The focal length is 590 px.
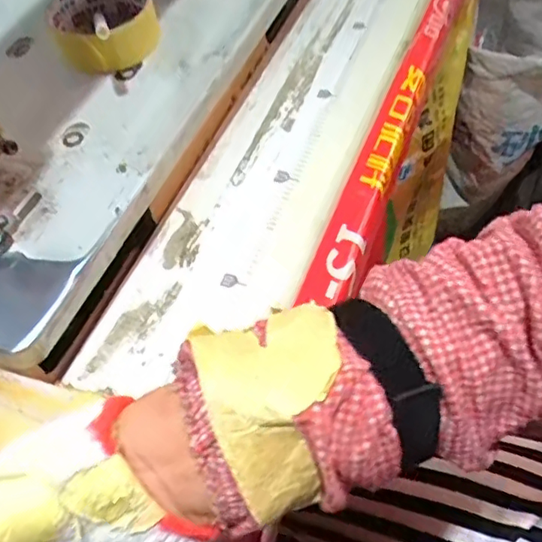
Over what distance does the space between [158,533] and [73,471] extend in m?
0.04

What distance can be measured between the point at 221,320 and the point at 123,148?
0.451ft

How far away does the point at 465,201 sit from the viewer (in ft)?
3.69

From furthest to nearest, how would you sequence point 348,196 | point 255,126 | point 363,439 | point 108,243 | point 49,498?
point 255,126 > point 348,196 > point 108,243 > point 363,439 > point 49,498

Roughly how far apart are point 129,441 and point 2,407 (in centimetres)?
14.1

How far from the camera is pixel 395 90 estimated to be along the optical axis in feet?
1.62

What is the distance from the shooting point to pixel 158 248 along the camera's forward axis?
0.42 meters

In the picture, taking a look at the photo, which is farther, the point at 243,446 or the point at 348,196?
the point at 348,196

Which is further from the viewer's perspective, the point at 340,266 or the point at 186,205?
the point at 186,205

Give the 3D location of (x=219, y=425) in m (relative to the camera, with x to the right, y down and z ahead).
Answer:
(-0.019, 0.057, 0.216)

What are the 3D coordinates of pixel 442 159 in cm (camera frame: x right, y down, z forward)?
(24.2, -15.7, 83.1)

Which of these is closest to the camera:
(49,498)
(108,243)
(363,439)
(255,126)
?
(49,498)

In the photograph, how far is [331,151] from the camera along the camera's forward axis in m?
0.45

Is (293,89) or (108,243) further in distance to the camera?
(293,89)

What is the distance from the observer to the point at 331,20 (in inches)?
22.54

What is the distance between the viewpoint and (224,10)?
0.49m

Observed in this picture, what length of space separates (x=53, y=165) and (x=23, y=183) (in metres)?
0.02

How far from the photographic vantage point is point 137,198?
1.267 ft

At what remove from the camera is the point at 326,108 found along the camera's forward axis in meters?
0.49

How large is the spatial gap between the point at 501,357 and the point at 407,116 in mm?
288

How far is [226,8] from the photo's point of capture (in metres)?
0.49

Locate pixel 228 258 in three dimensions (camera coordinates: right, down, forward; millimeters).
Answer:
(-30, -8, 411)

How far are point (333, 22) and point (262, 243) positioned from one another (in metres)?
0.28
